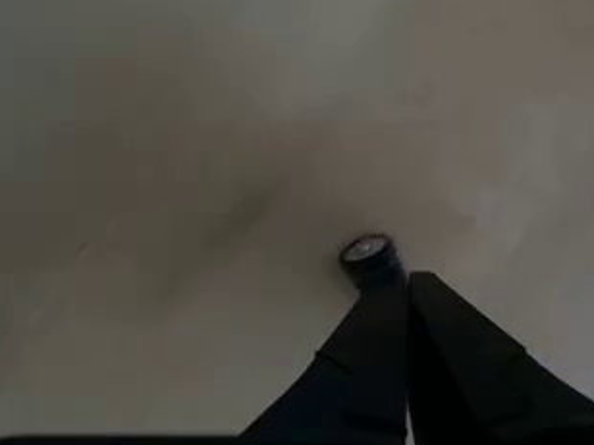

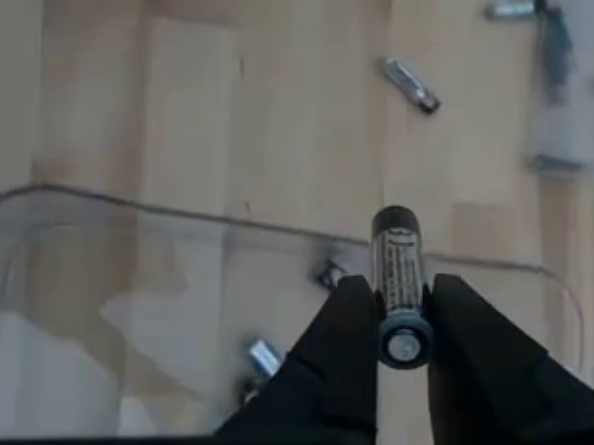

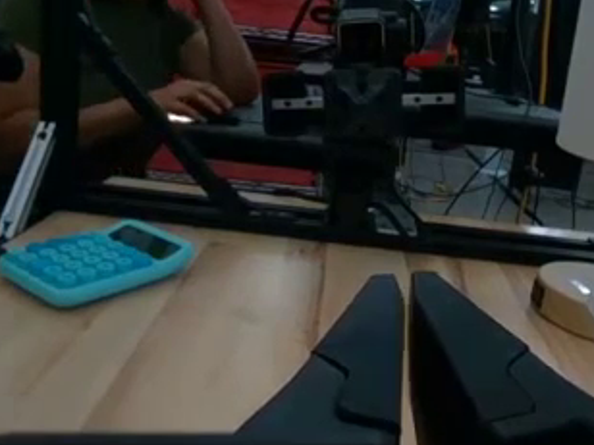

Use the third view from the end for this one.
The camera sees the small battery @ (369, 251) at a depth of 11.1cm.
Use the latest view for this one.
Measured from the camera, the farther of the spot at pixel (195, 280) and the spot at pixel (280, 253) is the spot at pixel (280, 253).
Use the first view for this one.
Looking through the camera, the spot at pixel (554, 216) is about 12.1cm away.
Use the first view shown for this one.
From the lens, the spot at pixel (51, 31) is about 9.1cm away.
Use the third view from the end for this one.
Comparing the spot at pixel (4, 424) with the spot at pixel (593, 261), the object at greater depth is the spot at pixel (593, 261).
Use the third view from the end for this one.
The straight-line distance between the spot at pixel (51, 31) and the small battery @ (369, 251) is 6.2cm.
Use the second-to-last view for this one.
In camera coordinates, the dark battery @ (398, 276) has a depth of 9.9cm.
